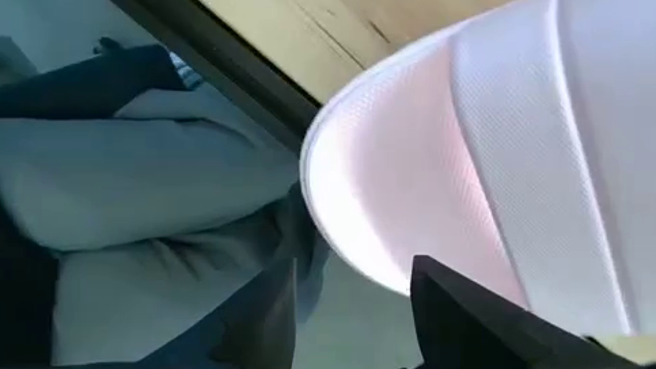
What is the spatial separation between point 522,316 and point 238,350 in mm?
46

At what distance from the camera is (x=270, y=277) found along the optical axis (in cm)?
9.0

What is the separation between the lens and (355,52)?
155 mm

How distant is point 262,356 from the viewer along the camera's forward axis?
0.066m

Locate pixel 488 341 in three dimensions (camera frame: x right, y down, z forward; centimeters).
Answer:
(2.5, 2.4, 6.7)

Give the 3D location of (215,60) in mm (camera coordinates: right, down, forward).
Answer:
(-43, -48, 169)

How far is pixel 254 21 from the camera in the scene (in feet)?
0.521

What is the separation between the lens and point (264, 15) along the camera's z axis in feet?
0.516

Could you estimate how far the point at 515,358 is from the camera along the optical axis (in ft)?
0.198

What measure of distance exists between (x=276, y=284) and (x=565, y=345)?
0.165ft

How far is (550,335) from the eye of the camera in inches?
2.62

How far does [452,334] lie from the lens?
7.9cm

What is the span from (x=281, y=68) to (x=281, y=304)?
10.7cm

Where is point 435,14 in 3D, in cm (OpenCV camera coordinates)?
(3.4, -5.5, 14.4)

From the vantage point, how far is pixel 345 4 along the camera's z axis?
150mm

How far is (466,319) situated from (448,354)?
1.1cm
